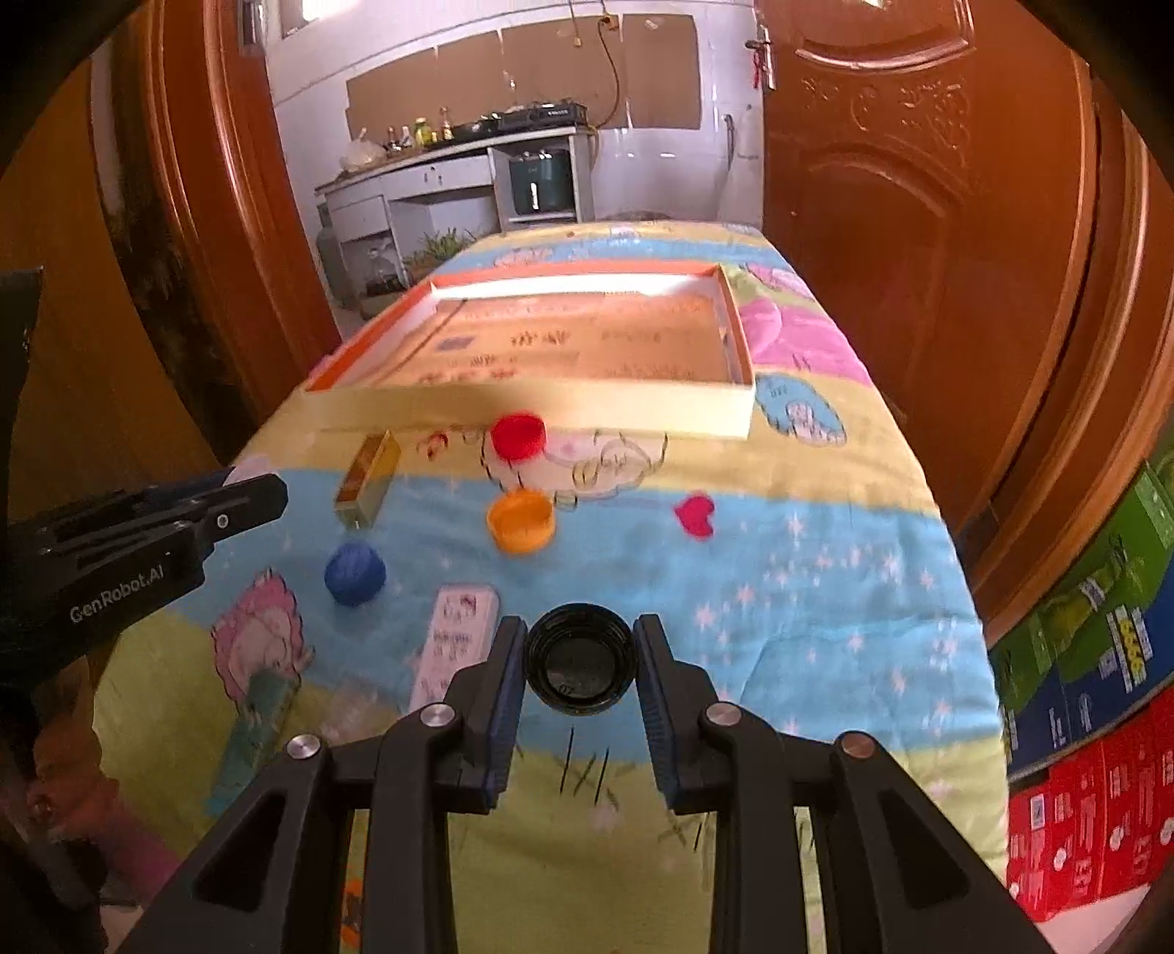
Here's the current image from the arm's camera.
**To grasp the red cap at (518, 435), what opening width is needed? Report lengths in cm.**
~3.1 cm

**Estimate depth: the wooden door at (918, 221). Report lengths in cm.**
~41.3 cm

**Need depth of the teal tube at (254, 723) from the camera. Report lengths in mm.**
~138 mm

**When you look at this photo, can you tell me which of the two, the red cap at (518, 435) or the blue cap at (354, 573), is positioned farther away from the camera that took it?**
the red cap

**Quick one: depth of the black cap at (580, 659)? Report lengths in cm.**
~11.3 cm

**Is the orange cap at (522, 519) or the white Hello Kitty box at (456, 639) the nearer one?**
the white Hello Kitty box

